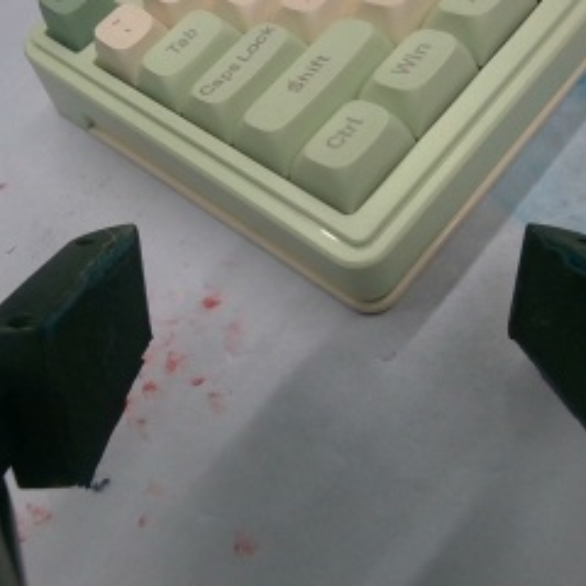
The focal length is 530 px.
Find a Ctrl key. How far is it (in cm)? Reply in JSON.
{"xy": [347, 159], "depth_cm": 10.7}
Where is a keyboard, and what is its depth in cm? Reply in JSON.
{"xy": [335, 115], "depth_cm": 11.4}
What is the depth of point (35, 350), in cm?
7.0
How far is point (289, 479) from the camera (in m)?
0.111
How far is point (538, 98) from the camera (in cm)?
12.3
